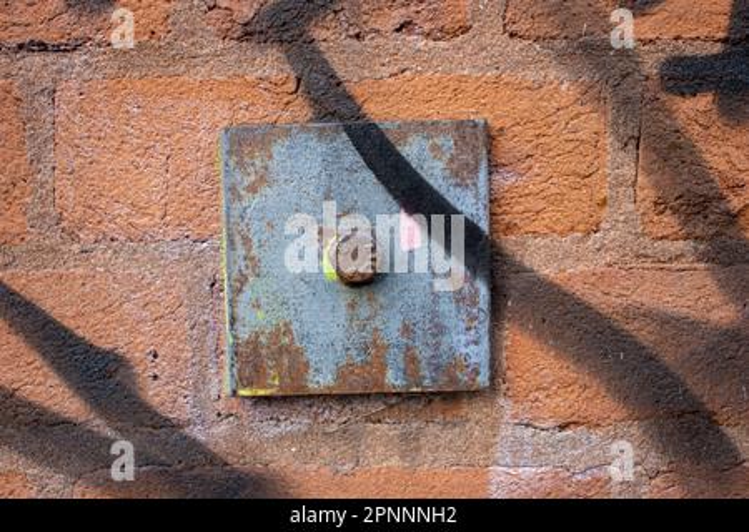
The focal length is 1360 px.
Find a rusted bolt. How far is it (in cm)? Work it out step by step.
Location: (355, 258)
Endpoints: (353, 233), (357, 285)
Apparent span = √((357 - 353)² + (285 - 233)²) = 52 px
True span ≈ 2.0 cm
Depth = focal length · true span / apparent span = 1360 · 2.0 / 52 = 52.3 cm
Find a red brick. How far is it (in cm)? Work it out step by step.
Location: (180, 127)
Endpoints: (55, 152), (605, 142)
Apparent span = √((605 - 55)² + (152 - 142)²) = 550 px
True span ≈ 21.6 cm
Depth = focal length · true span / apparent span = 1360 · 21.6 / 550 = 53.4 cm
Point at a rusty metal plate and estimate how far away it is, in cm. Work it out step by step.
Location: (313, 296)
Endpoints: (337, 127), (370, 389)
Apparent span = √((370 - 337)² + (389 - 127)²) = 264 px
True span ≈ 10.3 cm
Depth = focal length · true span / apparent span = 1360 · 10.3 / 264 = 53.1 cm
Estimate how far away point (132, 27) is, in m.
0.534
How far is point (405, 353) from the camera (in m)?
0.533
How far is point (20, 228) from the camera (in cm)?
53.9
